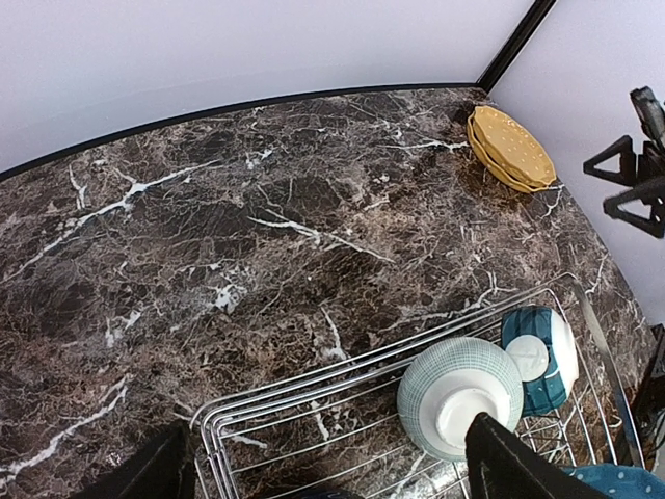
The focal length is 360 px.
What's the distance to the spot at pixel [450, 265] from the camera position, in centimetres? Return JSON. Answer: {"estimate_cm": 42.6}
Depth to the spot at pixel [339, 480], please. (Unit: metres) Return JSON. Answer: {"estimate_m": 0.273}
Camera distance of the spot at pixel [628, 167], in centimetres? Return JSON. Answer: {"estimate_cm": 32.6}
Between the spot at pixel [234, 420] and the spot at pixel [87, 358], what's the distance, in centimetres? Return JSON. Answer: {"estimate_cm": 14.3}
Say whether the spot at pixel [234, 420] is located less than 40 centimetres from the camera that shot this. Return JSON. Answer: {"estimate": true}
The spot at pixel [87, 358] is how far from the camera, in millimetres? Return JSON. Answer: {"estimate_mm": 260}
